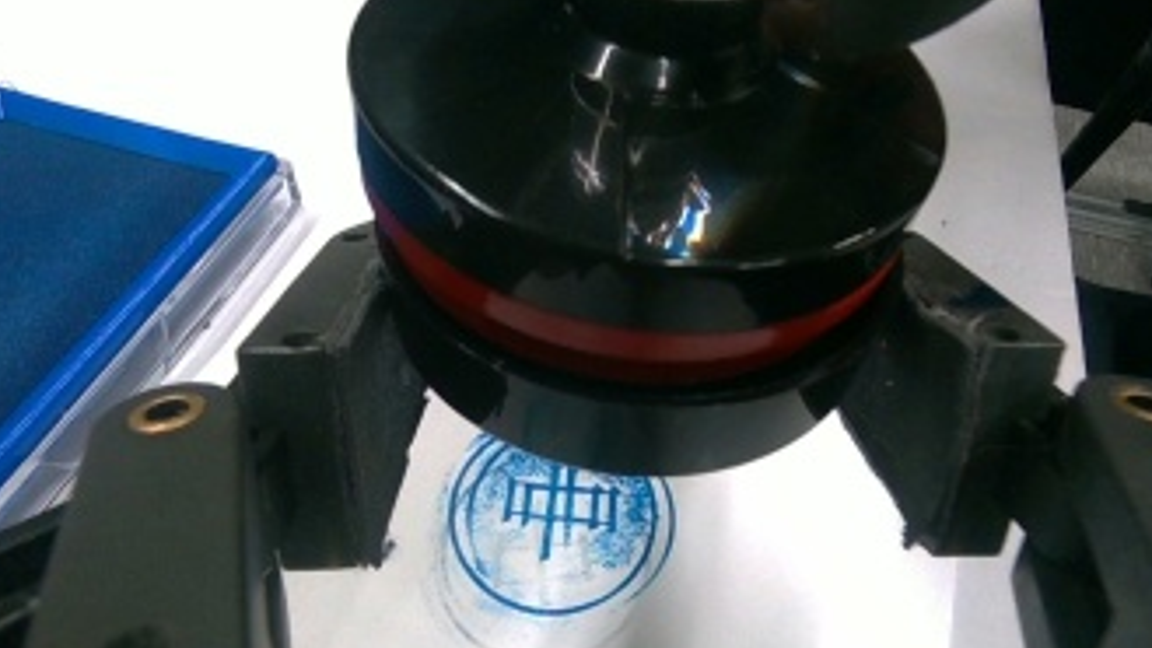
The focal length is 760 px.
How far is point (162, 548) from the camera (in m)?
0.05
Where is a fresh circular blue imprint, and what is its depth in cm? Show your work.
Location: (558, 527)
Endpoints: (449, 510), (660, 563)
Size in pixels = √((660 − 449)² + (563 − 510)²) = 218 px
True size ≈ 4.1 cm
Distance from the camera = focal length × true size ÷ size in pixels = 760 × 4.1 ÷ 218 = 14.3 cm
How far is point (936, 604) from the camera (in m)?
0.14
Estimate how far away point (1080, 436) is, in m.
0.06
